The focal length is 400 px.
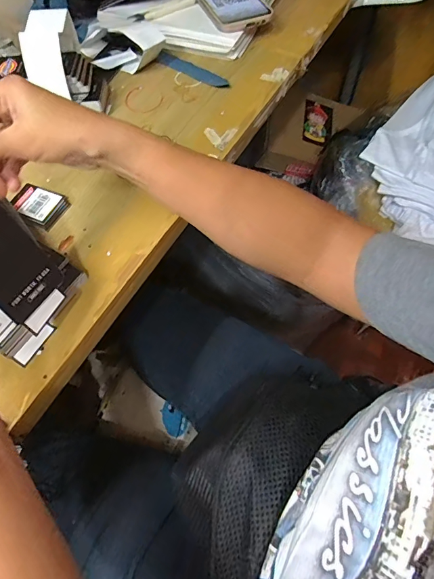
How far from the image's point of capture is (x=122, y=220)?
0.38 meters

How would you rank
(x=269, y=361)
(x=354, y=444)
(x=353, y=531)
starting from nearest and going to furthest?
1. (x=353, y=531)
2. (x=354, y=444)
3. (x=269, y=361)

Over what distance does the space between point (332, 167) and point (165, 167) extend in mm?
594

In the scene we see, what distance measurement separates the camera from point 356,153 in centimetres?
74.1

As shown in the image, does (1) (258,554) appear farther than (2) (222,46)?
No

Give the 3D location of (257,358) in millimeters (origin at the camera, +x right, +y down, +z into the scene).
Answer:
(51, 84, 544)

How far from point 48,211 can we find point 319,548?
13.47 inches

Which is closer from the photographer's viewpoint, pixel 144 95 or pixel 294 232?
pixel 294 232

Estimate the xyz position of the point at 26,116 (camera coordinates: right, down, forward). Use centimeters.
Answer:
(-12.8, -11.7, 24.3)

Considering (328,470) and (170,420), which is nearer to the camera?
(328,470)

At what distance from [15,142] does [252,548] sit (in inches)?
13.47

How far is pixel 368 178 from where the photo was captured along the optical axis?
732 millimetres

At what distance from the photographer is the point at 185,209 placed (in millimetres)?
309

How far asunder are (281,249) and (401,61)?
88.2cm

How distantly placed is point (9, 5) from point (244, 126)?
1.570 ft

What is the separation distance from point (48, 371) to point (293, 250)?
0.704 ft

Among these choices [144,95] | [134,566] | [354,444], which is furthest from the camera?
[144,95]

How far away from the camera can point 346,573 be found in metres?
0.24

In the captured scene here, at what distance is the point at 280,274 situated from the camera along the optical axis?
0.35m

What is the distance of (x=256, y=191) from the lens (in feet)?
0.99

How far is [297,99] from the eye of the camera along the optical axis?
3.123 feet

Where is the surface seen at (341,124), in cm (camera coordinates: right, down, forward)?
(33.1, -44.7, 102.1)

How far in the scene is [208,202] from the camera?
299 mm
